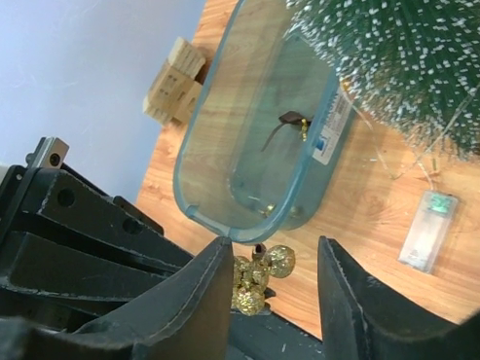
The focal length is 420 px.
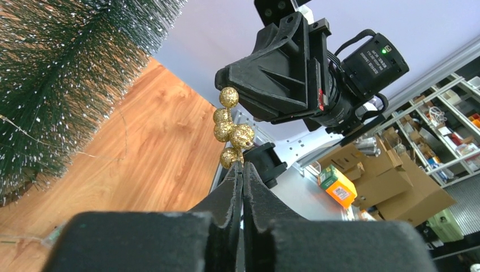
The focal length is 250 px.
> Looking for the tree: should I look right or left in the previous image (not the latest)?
right
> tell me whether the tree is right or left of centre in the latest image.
left
